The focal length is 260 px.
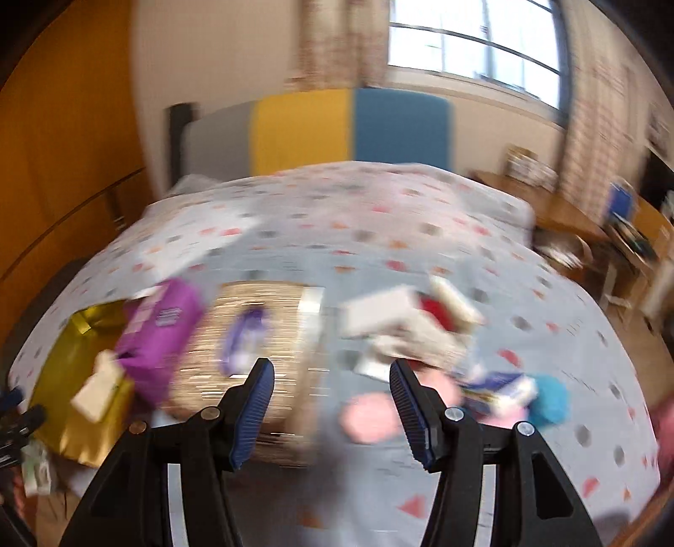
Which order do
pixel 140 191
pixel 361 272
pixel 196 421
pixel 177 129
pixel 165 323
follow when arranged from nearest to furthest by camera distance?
pixel 196 421 < pixel 165 323 < pixel 361 272 < pixel 177 129 < pixel 140 191

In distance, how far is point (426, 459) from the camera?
62mm

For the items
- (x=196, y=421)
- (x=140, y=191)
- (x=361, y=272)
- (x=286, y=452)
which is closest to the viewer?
(x=196, y=421)

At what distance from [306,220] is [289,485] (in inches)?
22.45

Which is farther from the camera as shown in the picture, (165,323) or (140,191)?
(140,191)

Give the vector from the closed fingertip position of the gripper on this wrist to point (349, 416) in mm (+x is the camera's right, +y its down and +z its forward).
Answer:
(17, 81, 99)

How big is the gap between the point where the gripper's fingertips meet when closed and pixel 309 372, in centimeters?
7.5

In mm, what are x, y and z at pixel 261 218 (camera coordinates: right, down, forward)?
(-178, -195, 625)

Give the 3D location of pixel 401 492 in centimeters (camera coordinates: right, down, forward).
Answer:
(6.7, 18.9, 18.7)

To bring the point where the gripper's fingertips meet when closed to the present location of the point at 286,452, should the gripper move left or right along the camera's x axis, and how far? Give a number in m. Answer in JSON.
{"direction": "left", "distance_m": 0.034}

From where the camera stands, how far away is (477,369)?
252mm

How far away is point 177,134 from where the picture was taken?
92.0cm

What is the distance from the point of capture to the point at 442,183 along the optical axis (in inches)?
26.07

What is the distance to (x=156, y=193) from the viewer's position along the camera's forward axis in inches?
51.62

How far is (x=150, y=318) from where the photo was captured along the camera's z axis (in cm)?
18.4

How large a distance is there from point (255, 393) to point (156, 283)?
0.47m

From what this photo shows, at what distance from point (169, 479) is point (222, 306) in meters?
0.21

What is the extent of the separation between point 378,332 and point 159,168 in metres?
1.65

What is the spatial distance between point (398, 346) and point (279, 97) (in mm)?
1015

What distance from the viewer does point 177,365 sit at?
19.1cm

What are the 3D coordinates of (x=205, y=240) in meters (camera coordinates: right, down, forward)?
(-0.292, -0.126, 0.545)

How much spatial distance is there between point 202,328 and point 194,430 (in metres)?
0.18

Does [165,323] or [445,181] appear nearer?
[165,323]

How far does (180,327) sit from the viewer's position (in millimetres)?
207

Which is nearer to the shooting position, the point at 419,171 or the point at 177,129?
the point at 419,171

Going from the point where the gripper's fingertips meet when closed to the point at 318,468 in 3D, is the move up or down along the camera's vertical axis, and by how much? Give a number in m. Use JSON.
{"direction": "down", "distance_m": 0.132}

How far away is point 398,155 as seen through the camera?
2.631 ft
